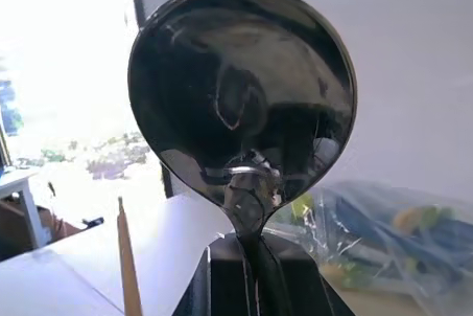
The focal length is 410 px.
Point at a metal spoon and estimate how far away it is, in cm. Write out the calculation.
Pixel: (243, 80)
Edges: (160, 7), (325, 172)
Apparent size = √((325 - 160)² + (172 - 7)²) = 233 px
Actual size ≈ 5.7 cm
Distance = focal length · actual size / apparent size = 410 · 5.7 / 233 = 10.0 cm
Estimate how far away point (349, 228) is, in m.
0.546
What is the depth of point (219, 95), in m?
0.103
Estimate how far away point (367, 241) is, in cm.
52.3
